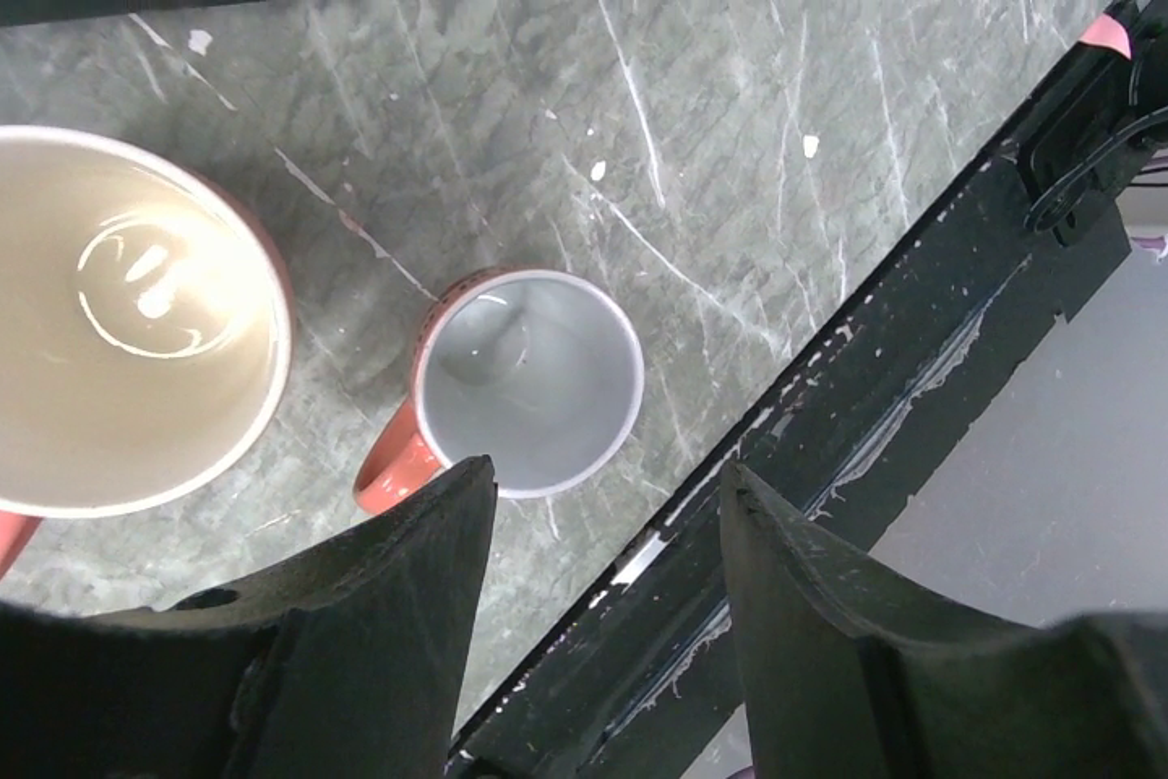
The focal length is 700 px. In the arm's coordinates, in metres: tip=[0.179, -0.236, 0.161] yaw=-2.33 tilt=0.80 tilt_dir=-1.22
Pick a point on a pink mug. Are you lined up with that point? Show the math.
Pink mug: pixel (122, 312)
Where the gripper would land if lowered straight down: (468, 373)
Offset right in the picture ≈ -0.113 m
Offset up in the picture ≈ 0.028 m
Picture right, in the arm's axes = (cos(yaw), sin(yaw)) = (cos(-2.33), sin(-2.33)) = (-0.688, -0.725)
Picture up, in the arm's axes = (-sin(yaw), cos(yaw)) = (0.725, -0.688)
Move = offset right × picture right + offset up × picture up = -0.113 × (-0.688, -0.725) + 0.028 × (0.725, -0.688) = (0.098, 0.063) m
Target = tip + move = (0.179, -0.236) + (0.098, 0.063) = (0.277, -0.173) m
Distance to move = √(0.098² + 0.063²) = 0.117 m
Lined up (within 0.02 m)? 0.117 ≥ 0.02, so no
